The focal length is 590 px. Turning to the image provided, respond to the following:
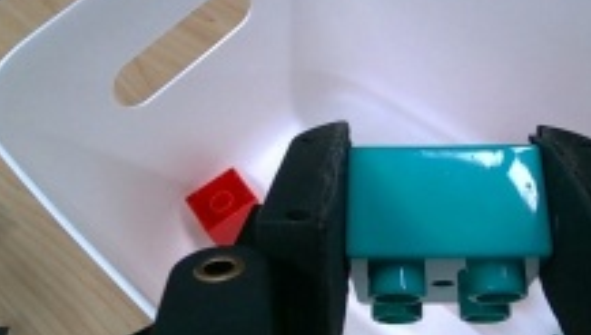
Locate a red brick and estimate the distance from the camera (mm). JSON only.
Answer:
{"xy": [224, 205], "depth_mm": 332}

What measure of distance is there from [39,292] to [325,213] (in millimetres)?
321

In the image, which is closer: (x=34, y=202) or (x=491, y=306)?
(x=491, y=306)

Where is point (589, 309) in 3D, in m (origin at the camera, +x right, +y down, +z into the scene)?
(0.040, 0.020, 0.076)

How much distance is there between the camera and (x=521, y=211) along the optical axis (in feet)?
0.304

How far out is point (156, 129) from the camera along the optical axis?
12.16 inches

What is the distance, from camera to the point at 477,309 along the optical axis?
97mm

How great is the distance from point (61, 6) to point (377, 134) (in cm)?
29.5

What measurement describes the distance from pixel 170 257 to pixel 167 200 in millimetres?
31

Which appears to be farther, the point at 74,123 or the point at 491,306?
the point at 74,123

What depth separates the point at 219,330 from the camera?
0.212 feet

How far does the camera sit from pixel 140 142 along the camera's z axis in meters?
0.306

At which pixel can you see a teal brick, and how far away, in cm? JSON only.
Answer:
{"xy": [445, 205], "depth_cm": 9.5}

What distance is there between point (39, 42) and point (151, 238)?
0.379ft

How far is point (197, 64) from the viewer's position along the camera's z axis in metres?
0.306

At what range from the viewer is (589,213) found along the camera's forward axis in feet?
0.249

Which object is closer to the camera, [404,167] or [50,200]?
[404,167]

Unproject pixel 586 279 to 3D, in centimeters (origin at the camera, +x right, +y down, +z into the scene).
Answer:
(4.1, 1.6, 7.7)

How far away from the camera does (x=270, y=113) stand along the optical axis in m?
0.362
